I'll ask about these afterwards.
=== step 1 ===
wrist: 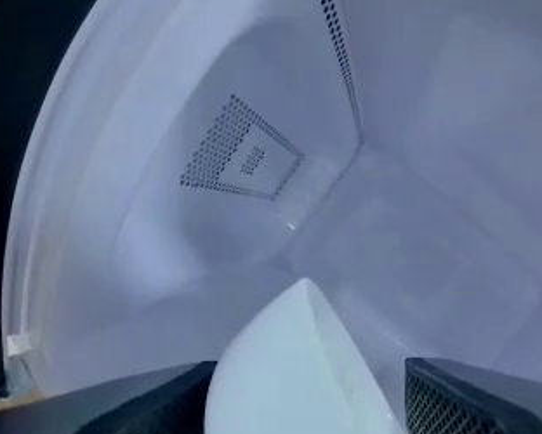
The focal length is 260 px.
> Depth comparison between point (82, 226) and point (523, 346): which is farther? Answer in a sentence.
It would be point (523, 346).
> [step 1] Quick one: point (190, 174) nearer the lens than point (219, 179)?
yep
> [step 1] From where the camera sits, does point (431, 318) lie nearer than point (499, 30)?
nope
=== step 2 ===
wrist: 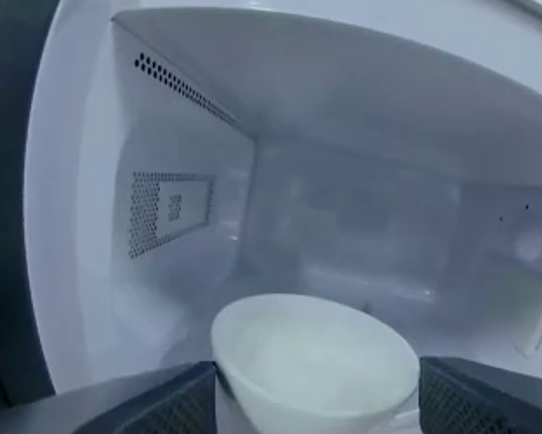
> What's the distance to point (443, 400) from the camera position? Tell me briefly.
Approximately 5.8cm.
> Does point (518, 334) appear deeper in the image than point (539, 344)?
yep
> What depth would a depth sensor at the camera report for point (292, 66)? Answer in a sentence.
Point (292, 66) sits about 9.8cm away.
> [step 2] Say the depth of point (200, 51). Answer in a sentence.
Point (200, 51) sits about 9.5cm away.
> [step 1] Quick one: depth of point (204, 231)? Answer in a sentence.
That's 16.8cm.
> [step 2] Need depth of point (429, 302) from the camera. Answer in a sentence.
It's about 29.3cm away.
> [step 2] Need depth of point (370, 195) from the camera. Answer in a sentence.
I'd estimate 29.8cm.
